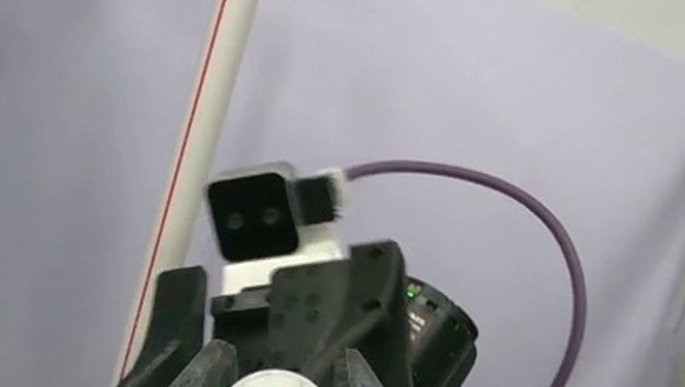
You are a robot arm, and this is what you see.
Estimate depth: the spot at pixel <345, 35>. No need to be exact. About 0.87 m
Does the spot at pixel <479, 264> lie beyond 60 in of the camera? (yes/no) No
